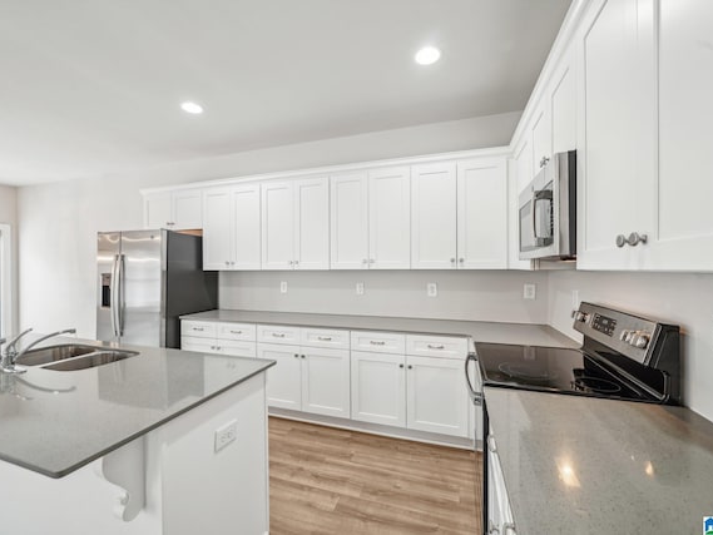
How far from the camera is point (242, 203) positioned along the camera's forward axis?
3317 mm

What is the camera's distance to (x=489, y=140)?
2.86 m

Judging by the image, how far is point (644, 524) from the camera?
633mm

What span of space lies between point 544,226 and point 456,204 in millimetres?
1331

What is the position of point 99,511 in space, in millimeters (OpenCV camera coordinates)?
(-922, 875, 1135)

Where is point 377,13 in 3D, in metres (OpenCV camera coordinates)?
(0.11, -1.32, 1.67)

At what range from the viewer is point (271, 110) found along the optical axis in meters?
2.70

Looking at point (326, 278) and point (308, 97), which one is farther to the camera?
point (326, 278)

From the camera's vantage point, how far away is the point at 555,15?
5.68 feet

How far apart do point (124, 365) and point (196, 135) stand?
2479mm

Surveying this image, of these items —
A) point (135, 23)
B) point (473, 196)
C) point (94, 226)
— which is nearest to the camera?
point (135, 23)

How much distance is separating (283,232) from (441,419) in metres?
2.14

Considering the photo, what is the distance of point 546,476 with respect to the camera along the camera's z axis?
2.55 feet

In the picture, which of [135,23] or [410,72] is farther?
[410,72]

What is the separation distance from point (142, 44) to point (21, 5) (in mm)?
502

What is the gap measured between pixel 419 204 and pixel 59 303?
17.1ft

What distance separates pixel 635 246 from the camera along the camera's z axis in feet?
2.77

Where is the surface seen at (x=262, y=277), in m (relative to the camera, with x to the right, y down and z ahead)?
(-1.05, 0.11, 3.57)

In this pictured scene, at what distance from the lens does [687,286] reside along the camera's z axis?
1117 millimetres

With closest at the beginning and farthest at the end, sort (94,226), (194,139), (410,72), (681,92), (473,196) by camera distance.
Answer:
(681,92) < (410,72) < (473,196) < (194,139) < (94,226)

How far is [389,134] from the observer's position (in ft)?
10.3

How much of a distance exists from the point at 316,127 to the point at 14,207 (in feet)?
17.0

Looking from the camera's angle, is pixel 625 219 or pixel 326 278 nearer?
pixel 625 219
